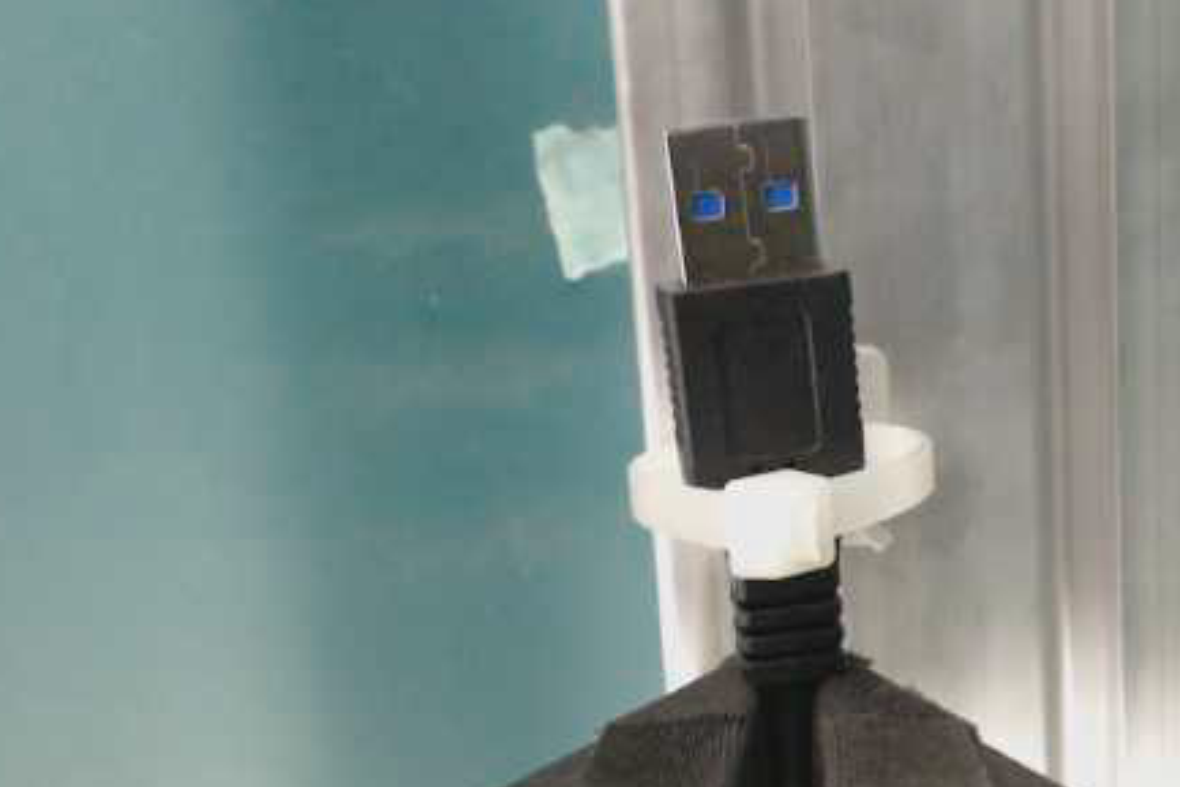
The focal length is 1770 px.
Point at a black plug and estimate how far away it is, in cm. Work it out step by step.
Pixel: (758, 319)
Endpoints: (737, 123), (771, 470)
Apparent size = √((771 − 737)² + (470 − 123)²) = 349 px
True size ≈ 3.0 cm
Distance from the camera = focal length × true size / apparent size = 1770 × 3.0 / 349 = 15.2 cm
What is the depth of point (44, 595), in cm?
20.9
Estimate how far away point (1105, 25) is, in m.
0.175
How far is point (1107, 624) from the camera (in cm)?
19.2
